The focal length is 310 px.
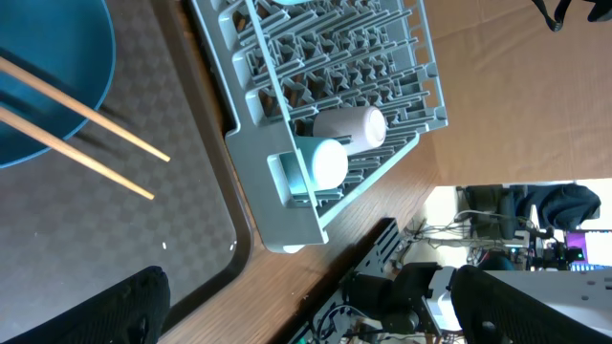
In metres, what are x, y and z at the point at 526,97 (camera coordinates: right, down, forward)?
(0.503, -0.172, 0.710)

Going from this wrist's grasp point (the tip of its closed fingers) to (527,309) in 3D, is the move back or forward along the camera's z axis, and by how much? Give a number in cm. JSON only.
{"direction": "back", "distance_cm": 3.2}

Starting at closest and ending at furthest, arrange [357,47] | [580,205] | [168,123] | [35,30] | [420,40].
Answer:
[35,30] → [168,123] → [357,47] → [420,40] → [580,205]

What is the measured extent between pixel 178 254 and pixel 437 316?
0.317 m

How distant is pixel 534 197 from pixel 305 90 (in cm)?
314.8

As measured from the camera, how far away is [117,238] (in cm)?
27.5

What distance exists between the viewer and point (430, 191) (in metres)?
0.851

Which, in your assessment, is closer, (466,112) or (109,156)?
(109,156)

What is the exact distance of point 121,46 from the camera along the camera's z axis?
28.9 centimetres

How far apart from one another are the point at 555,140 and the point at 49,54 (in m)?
0.902

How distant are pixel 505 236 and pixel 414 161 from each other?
2707 mm

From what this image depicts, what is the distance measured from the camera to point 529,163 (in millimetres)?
754

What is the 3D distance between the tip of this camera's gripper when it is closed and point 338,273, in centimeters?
44.7

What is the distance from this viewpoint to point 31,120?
231 millimetres

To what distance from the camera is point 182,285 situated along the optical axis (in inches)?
12.43

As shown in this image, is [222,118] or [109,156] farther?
[222,118]

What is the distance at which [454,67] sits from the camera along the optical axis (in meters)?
0.778

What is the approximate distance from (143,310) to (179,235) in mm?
251

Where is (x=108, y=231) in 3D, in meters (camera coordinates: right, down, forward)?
(-0.175, 0.052, 0.270)

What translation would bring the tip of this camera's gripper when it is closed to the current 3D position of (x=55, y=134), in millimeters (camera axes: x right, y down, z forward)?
(-175, -60, 119)

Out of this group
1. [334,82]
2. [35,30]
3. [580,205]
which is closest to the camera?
[35,30]

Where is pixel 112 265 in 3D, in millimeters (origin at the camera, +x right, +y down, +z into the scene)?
(-172, 81, 270)

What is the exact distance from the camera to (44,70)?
0.793ft

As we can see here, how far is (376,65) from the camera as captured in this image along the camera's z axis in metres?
0.630

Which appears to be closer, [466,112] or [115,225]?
[115,225]

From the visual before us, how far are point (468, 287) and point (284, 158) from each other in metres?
0.269

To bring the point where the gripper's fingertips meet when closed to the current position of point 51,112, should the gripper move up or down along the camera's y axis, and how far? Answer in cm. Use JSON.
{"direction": "up", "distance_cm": 8.0}
